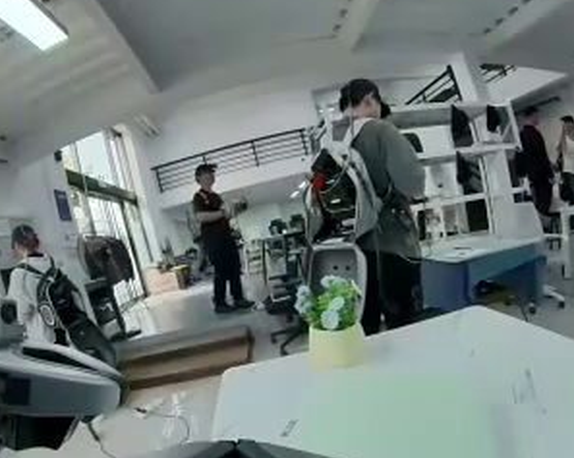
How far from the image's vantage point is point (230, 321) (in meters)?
3.015

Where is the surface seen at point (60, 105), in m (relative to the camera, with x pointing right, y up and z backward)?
(-2.213, 1.394, -2.464)

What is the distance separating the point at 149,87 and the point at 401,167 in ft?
7.944

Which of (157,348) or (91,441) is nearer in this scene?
(91,441)

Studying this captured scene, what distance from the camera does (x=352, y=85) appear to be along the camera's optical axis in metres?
1.448

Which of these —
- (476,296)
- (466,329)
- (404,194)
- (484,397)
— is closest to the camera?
(484,397)

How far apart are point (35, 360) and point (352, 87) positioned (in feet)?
5.246

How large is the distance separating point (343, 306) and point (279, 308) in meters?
2.065

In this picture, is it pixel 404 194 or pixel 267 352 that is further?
pixel 267 352

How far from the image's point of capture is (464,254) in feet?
6.033

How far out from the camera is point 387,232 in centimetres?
129.7

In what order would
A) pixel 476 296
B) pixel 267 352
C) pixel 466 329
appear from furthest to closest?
pixel 267 352, pixel 476 296, pixel 466 329

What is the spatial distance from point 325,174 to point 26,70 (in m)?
2.558

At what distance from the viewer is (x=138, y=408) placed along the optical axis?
1716 mm

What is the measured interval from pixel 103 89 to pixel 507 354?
11.511 feet

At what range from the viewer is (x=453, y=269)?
1.769 metres

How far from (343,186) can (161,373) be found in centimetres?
214.8

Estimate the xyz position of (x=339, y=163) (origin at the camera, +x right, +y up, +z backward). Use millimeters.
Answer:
(217, 275, -1250)

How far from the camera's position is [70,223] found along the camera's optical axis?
3.555 meters

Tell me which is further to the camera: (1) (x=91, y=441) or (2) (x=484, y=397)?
(1) (x=91, y=441)

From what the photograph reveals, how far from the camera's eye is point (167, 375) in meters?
2.155

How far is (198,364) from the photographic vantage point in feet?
7.441

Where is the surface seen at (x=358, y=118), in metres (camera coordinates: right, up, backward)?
(0.341, 0.526, -1.409)
